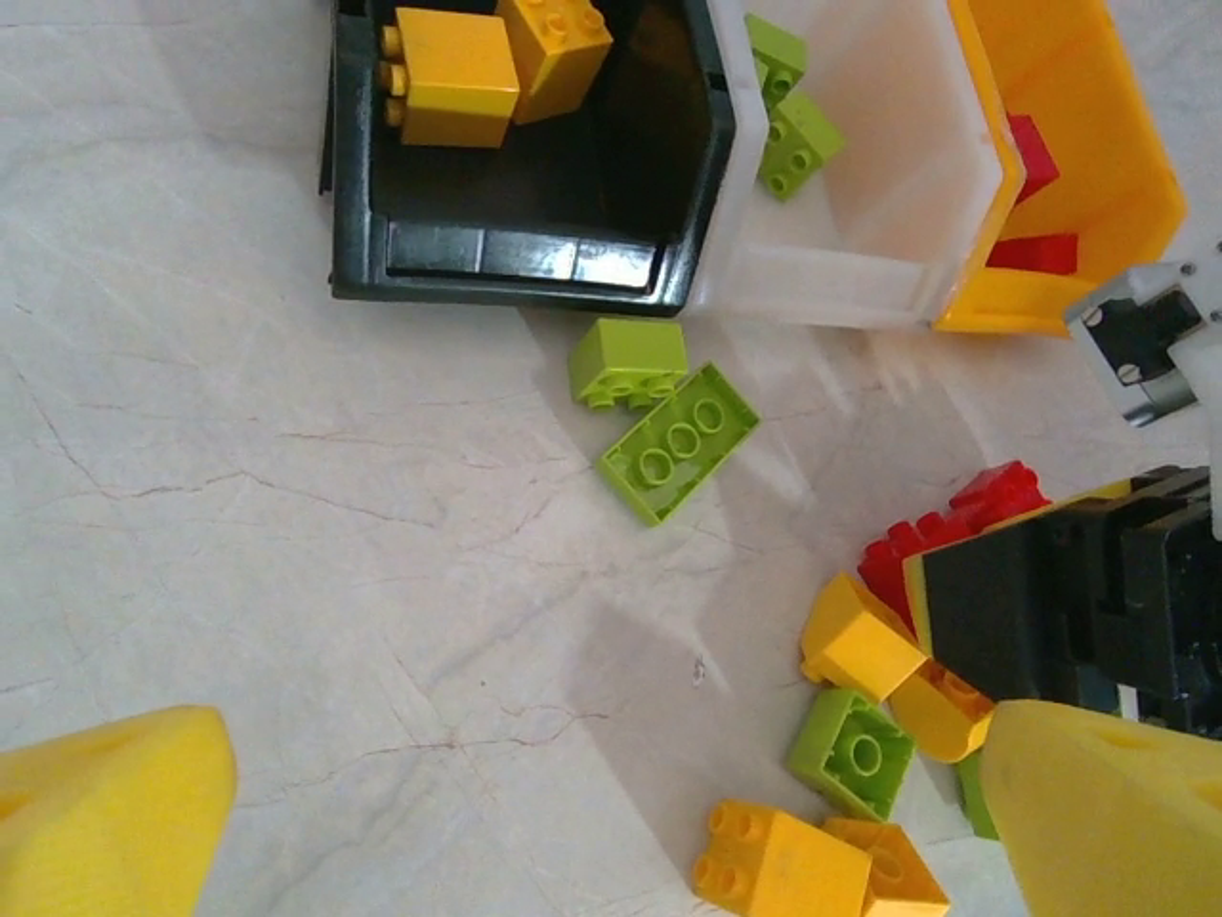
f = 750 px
To reach the red lego @ (1037, 253), does the green brick @ (690, 434) need to go left or right, judging by the image?
Right.
Down or up in the picture: which way must the green brick @ (690, 434) go to end up at the yellow brick @ (558, 37)?
Up.
On the screen, which way vertically is the red lego @ (1037, 253) from the green brick @ (690, 434)? Up or down?
Up.
Which horizontal direction in the frame leads the yellow brick @ (558, 37) to the red lego @ (1037, 253)?
Right.
